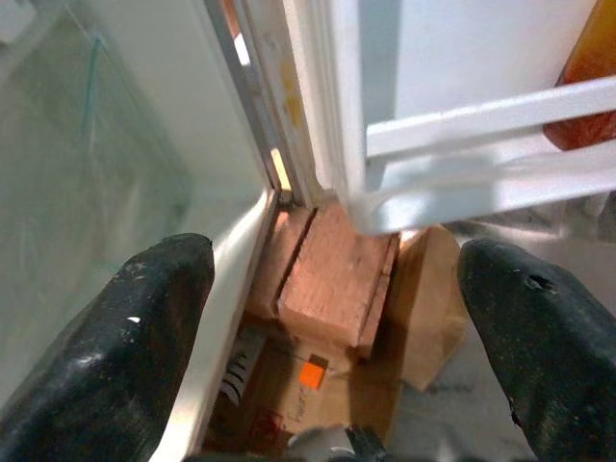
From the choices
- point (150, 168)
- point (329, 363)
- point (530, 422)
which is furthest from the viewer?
point (329, 363)

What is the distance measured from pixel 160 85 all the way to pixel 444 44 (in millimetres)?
224

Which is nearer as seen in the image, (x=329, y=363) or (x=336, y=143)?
(x=336, y=143)

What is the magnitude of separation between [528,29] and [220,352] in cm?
36.0

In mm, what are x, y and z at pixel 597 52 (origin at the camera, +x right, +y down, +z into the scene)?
(201, -128, 275)

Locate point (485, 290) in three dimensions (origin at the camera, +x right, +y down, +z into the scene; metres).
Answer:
(0.040, 0.013, 0.090)

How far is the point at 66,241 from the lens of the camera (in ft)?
0.976

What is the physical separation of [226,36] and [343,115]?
120 mm

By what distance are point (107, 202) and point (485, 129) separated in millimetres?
300

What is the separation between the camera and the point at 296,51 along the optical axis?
24.0 centimetres

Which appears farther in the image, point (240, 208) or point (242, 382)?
point (242, 382)

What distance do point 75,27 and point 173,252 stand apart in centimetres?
27.0

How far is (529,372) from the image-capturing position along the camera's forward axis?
7.4cm

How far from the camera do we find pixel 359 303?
431 millimetres

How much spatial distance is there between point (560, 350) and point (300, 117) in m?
0.277

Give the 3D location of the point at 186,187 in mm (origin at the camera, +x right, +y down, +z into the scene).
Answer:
(-138, -50, 428)

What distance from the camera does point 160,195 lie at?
397 millimetres

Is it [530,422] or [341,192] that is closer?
[530,422]

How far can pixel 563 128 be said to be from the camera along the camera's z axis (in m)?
0.298

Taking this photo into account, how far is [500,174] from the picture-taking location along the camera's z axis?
317 mm

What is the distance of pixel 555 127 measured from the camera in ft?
0.986

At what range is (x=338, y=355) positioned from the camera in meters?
0.550

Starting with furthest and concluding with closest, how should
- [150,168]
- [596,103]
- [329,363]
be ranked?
[329,363], [150,168], [596,103]
